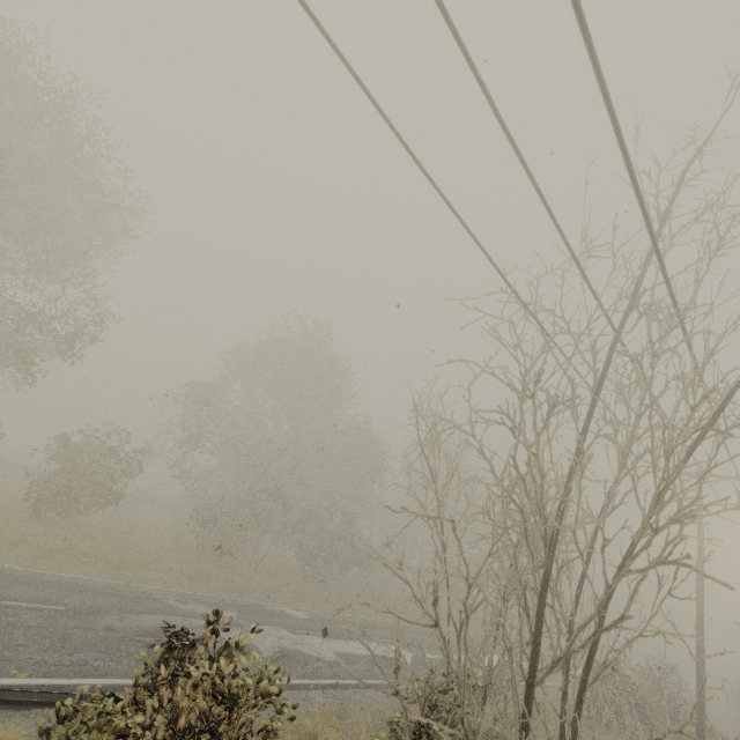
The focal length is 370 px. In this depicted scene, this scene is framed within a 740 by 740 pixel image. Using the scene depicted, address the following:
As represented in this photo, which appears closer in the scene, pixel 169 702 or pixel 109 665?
pixel 169 702

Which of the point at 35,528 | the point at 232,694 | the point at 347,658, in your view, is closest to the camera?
the point at 232,694

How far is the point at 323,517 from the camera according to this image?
27.9m

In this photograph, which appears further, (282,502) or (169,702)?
(282,502)

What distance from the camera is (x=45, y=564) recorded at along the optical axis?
46.7 ft

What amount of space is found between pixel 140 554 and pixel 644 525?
888 inches

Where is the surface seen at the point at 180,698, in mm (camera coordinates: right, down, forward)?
(-2621, 4560, 5129)

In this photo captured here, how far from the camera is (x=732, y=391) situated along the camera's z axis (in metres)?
5.82

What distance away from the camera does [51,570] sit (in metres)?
13.7

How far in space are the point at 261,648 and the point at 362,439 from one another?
1765 cm

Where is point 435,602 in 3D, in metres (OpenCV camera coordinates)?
(1.07, 3.82, 6.07)

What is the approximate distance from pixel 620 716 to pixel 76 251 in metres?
32.2

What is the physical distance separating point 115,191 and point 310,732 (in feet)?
87.8

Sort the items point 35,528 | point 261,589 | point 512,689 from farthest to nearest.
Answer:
1. point 261,589
2. point 35,528
3. point 512,689

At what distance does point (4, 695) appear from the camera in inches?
270

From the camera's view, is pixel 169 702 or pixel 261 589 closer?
pixel 169 702

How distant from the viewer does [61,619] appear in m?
10.1

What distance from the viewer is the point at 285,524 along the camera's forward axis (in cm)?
2630

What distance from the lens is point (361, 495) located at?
32.9 m

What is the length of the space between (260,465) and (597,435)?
22249 millimetres

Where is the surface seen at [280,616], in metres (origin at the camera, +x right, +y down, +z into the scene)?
(-4.06, 11.18, 16.75)

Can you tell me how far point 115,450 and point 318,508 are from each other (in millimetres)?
14354

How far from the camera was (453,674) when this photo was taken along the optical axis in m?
5.80
